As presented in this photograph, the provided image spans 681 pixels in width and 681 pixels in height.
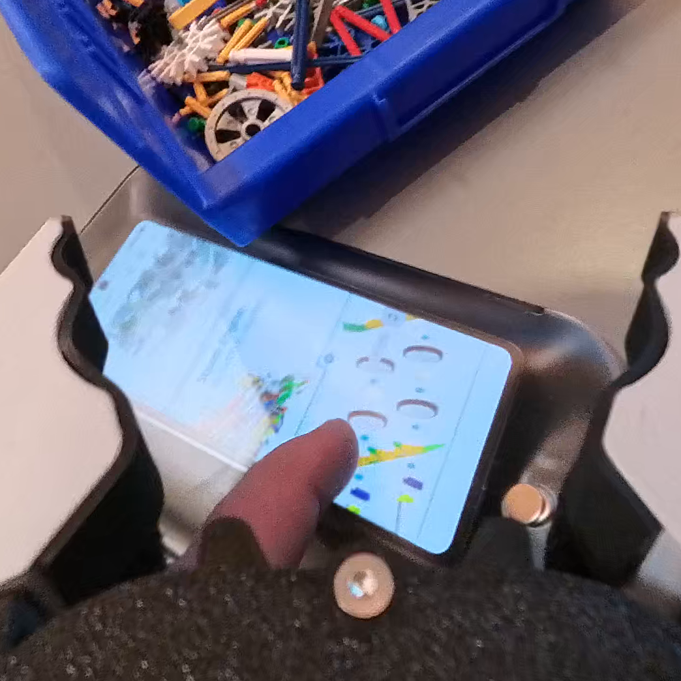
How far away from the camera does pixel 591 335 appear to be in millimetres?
156

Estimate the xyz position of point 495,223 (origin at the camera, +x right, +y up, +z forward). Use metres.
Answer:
(0.057, 0.044, 0.183)

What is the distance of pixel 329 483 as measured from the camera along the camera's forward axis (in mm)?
141

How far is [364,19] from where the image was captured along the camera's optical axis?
204 mm

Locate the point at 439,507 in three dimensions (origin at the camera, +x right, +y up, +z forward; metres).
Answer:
(0.028, -0.042, 0.149)

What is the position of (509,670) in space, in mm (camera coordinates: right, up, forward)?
(15, -28, 51)

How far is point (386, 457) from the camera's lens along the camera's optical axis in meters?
0.16

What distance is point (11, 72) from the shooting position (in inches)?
10.72

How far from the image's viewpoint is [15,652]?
0.06 m

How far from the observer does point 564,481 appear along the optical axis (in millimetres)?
143

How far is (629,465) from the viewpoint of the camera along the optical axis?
0.223 ft

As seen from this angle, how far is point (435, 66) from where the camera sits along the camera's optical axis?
155 mm
